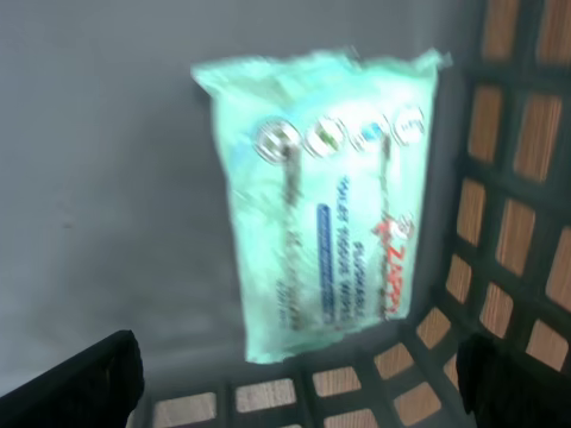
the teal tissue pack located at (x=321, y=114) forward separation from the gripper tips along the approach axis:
5 cm.
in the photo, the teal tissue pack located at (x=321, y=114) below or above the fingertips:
Above.
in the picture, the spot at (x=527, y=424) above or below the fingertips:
Below.
